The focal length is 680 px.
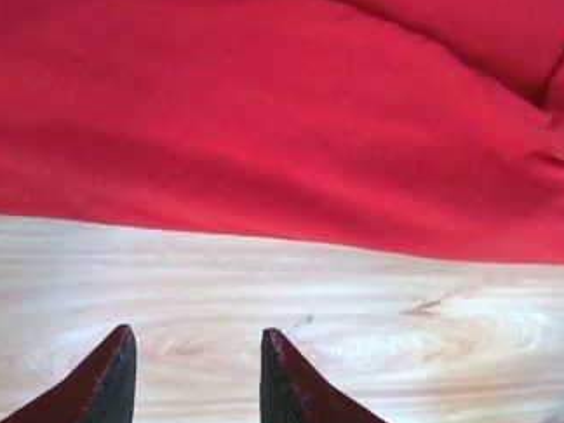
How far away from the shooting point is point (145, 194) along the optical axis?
259 mm

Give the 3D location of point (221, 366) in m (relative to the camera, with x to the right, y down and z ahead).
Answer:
(-0.032, 0.083, 0.358)

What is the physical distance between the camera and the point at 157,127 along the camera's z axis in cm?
24.6

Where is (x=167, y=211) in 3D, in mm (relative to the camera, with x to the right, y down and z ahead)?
(-46, 0, 268)

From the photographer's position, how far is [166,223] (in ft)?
0.89

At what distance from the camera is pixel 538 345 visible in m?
0.47

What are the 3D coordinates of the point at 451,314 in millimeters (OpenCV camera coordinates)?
(97, 60, 404)

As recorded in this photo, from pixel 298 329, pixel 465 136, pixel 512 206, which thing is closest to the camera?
pixel 465 136

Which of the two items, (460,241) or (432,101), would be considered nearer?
(432,101)

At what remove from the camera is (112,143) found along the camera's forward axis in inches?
9.52

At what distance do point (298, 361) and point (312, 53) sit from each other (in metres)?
0.15

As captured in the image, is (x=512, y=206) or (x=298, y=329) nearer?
(x=512, y=206)

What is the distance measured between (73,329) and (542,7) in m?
0.23

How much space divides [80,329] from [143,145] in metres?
0.10

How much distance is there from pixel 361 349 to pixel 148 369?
126 millimetres

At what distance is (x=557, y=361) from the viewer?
495 mm

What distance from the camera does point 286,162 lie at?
10.92 inches

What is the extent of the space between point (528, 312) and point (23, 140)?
0.33 metres

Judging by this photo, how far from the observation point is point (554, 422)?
567 millimetres

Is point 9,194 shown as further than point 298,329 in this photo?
No

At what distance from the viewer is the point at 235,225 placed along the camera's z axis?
0.28 m

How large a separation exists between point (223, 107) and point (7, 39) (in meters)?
0.08

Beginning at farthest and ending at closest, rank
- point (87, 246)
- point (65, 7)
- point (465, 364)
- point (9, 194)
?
point (465, 364) → point (87, 246) → point (9, 194) → point (65, 7)
